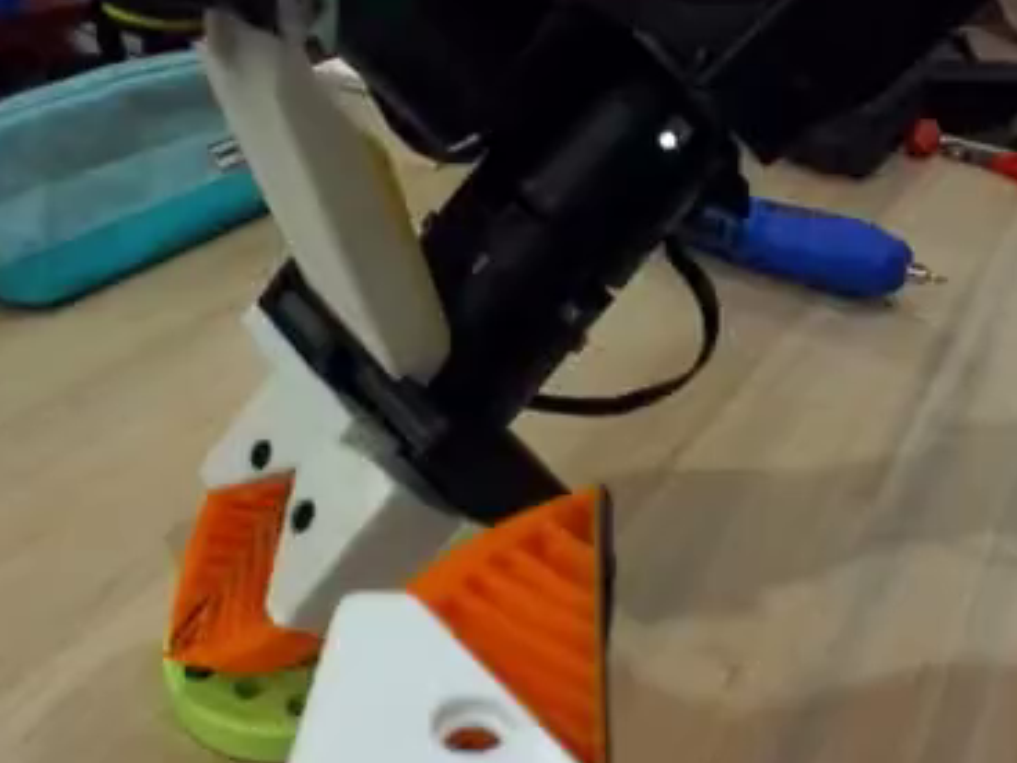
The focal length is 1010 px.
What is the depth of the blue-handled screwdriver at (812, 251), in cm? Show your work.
Actual size ≈ 4.4 cm
Edges: (805, 283), (822, 214)
Size in the image = √((822 − 805)² + (283 − 214)²) = 71 px
Distance = focal length × actual size ÷ size in the image = 1010 × 4.4 ÷ 71 = 62.6 cm
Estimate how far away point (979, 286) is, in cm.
67.1
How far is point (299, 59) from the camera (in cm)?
21.3
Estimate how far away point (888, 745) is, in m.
0.361
